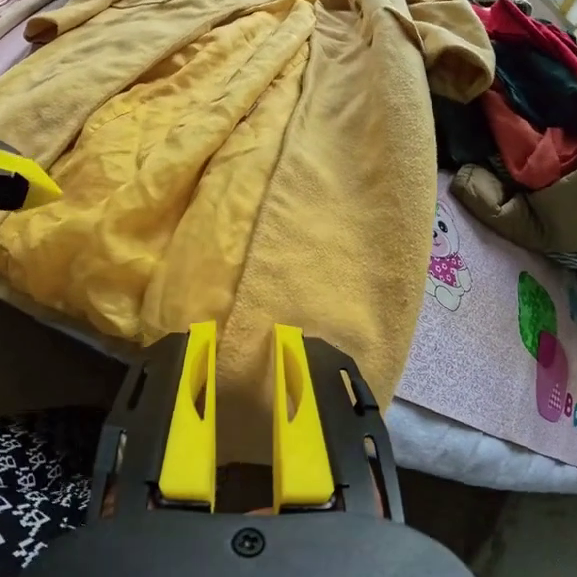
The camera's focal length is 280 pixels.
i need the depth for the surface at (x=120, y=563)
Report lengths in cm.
2.8 cm

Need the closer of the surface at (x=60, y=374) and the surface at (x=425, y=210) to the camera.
The surface at (x=425, y=210)

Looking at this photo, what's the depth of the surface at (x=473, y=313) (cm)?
30.7 cm

